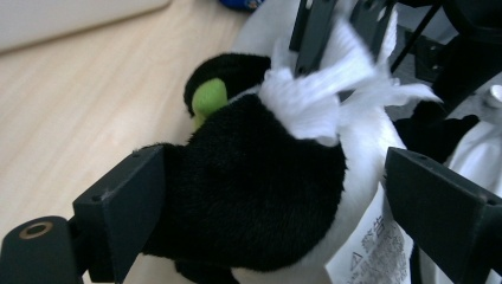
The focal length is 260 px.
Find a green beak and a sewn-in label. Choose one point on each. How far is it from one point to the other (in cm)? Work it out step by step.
Green beak: pixel (210, 97), depth ≈ 11.3 cm
Sewn-in label: pixel (368, 253), depth ≈ 9.8 cm
Gap across the image ≈ 8.9 cm
Depth gap = 11.3 - 9.8 = 1.5 cm
Distance = √(gap across the image² + depth gap²) = √(8.9² + 1.5²) = 9.0 cm
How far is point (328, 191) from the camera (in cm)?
9.9
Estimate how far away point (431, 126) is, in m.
0.41
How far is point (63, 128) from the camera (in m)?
0.23
